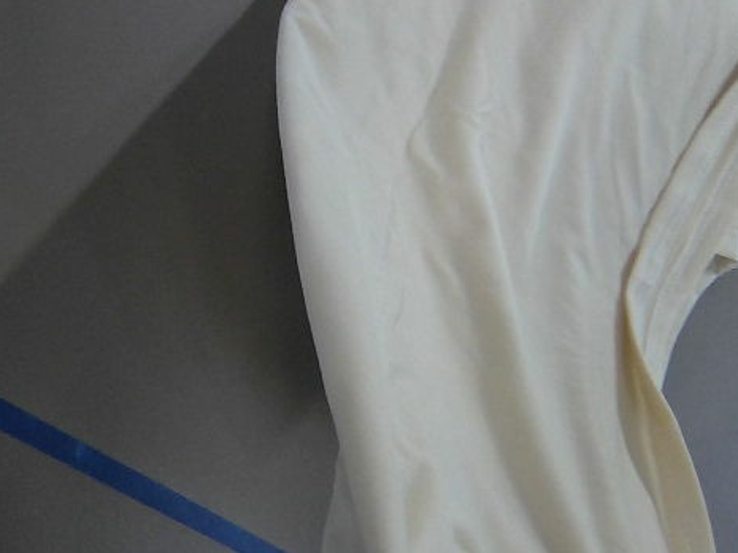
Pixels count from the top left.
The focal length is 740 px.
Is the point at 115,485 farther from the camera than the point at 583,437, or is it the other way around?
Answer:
point at 583,437
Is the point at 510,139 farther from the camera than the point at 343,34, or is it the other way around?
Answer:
point at 510,139
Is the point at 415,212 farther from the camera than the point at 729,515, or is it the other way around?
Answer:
point at 729,515
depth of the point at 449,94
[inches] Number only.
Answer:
12.2
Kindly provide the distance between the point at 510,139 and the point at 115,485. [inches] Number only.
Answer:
8.7
